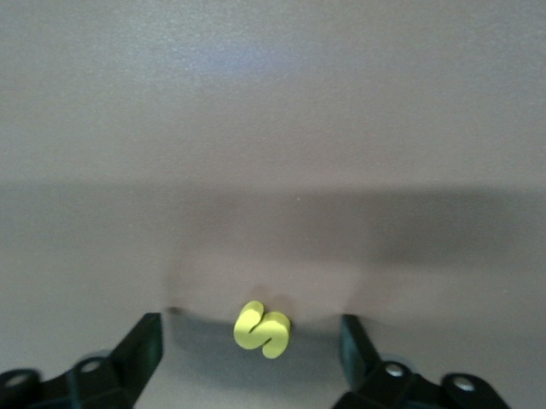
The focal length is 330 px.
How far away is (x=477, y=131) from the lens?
121 millimetres

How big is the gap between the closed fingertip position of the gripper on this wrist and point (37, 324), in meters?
0.111

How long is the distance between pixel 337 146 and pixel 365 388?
84 millimetres

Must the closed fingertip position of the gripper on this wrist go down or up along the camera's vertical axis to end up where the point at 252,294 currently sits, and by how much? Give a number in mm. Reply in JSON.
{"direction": "up", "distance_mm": 20}

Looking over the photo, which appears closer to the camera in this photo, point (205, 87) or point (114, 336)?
point (205, 87)

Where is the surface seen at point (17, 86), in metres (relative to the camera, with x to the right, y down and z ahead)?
(-0.111, -0.051, 0.141)

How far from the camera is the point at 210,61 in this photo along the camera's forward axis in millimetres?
128

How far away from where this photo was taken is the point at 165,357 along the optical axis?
16.3cm

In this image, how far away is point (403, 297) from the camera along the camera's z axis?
0.458 feet

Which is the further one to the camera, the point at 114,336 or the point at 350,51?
the point at 114,336

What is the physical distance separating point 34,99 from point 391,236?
0.162 m

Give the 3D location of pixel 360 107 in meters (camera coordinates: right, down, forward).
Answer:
(0.032, -0.037, 0.125)

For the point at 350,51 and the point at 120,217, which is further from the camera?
the point at 120,217

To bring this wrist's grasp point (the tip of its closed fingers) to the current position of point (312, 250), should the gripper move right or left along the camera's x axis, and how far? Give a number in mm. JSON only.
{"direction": "right", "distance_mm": 27}

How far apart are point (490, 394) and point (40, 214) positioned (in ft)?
0.620

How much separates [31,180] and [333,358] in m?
0.161

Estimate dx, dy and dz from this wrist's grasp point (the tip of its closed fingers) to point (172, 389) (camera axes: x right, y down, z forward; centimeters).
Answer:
(-4.1, 3.4, 0.3)

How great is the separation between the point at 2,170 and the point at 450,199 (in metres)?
0.196

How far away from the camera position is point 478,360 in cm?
14.1

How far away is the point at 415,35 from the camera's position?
11.7 cm

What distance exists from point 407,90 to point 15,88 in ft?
0.532

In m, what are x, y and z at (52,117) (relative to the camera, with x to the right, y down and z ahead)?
(-0.097, -0.039, 0.142)

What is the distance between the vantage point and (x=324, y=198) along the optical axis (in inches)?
5.30

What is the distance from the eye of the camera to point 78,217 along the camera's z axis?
0.497ft

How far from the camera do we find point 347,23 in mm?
119
